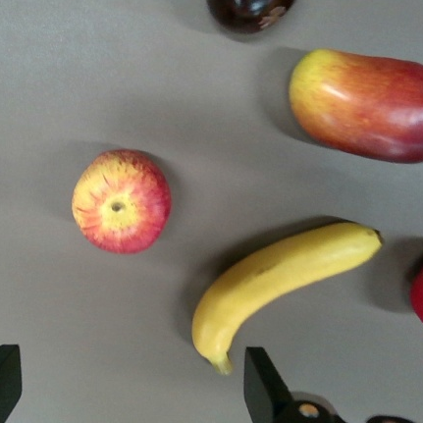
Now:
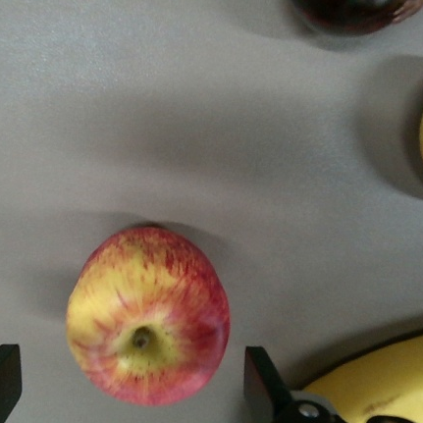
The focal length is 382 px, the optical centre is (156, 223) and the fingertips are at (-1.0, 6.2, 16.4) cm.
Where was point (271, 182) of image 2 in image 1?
[203, 126]
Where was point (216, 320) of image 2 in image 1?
[160, 197]
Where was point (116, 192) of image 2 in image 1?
[104, 129]
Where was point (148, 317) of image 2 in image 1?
[121, 191]
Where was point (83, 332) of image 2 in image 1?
[83, 200]
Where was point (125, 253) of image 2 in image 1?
[109, 158]
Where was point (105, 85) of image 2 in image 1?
[99, 58]
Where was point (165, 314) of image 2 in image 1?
[131, 190]
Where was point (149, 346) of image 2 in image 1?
[121, 212]
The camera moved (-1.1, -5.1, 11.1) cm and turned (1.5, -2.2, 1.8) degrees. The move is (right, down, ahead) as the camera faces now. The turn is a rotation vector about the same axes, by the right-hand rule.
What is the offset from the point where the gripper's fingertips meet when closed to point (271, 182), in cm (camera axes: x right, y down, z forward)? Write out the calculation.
In image 1: (203, 126)
Lens distortion: small
Corrected for the turn = (203, 126) rotated by (-1.5, 2.2, -1.8) degrees = (215, 134)
Shift in x = 215 - 271 = -56 px
Pixels from centre = 215 - 156 = 59 px
Depth = (focal length * move right - pixels from centre * move ahead) / shift = (382 * (-1.1) - 59 * 11.1) / (-56) = (-420.2 - 654.9) / (-56) = -1075.1 / (-56) = 19.2 cm
Right of the camera = (x - centre x) * depth / focal length = (271 - 156) * 19.2 / 382 = 5.8 cm
Down from the camera = (y - centre y) * depth / focal length = (182 - 223) * 19.2 / 382 = -2.1 cm
From the fingertips = (right, down, depth) - fingertips = (5.8, -2.1, 19.2) - (-1.0, 6.2, 16.4) = (6.8, -8.3, 2.8) cm
Is that point where the fingertips would close? no
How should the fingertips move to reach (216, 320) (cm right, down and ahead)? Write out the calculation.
In image 1: (160, 197)
Lens distortion: small
Corrected for the turn = (160, 197) rotated by (-1.5, 2.2, -1.8) degrees = (174, 207)
Shift in y = 207 - 320 = -113 px
Pixels from centre = 207 - 223 = -16 px
Depth = (focal length * move down - pixels from centre * move ahead) / shift = (382 * (-5.1) - (-16) * 11.1) / (-113) = (-1948.2 - (-177.6)) / (-113) = -1770.6 / (-113) = 15.7 cm
Right of the camera = (x - centre x) * depth / focal length = (216 - 156) * 15.7 / 382 = 2.5 cm
Down from the camera = (y - centre y) * depth / focal length = (320 - 223) * 15.7 / 382 = 4.0 cm
From the fingertips = (right, down, depth) - fingertips = (2.5, 4.0, 15.7) - (-1.0, 6.2, 16.4) = (3.5, -2.2, -0.7) cm
Is that point where the fingertips would close? no
